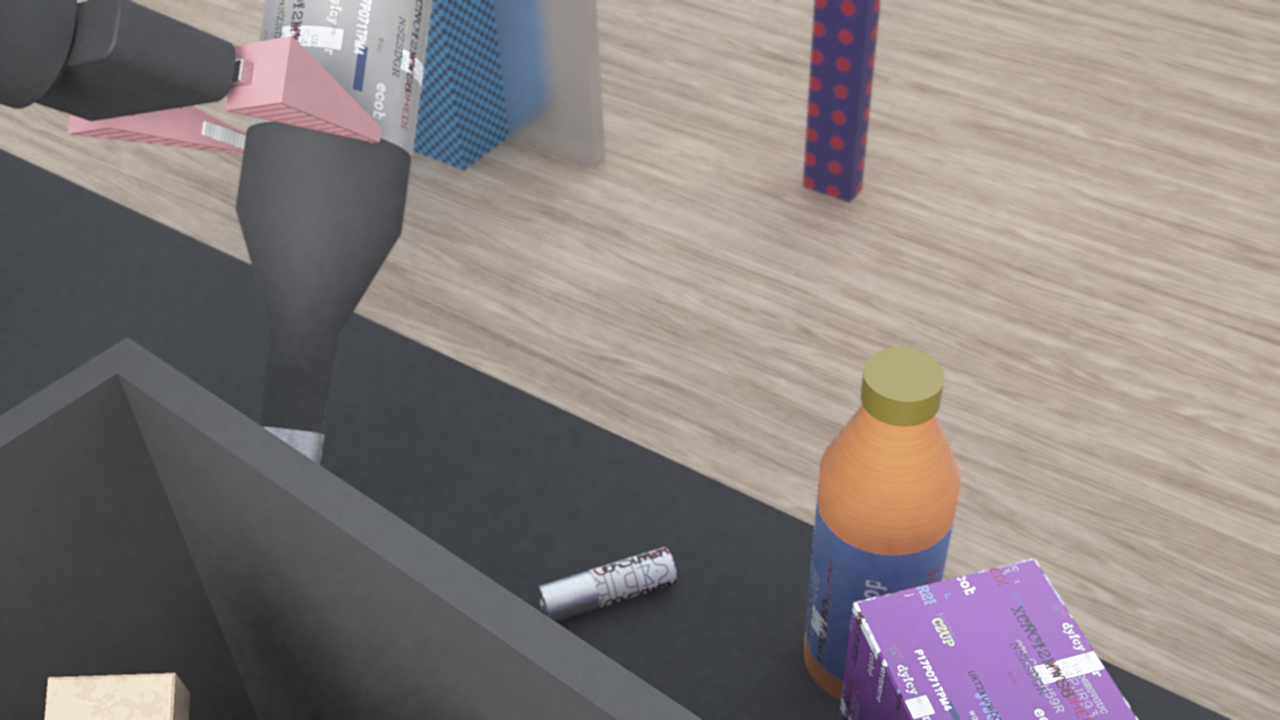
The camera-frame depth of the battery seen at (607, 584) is 24.4 inches.
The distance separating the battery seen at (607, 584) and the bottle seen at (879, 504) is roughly 6.6 inches.
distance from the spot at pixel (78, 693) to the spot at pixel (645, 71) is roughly 94.3 inches
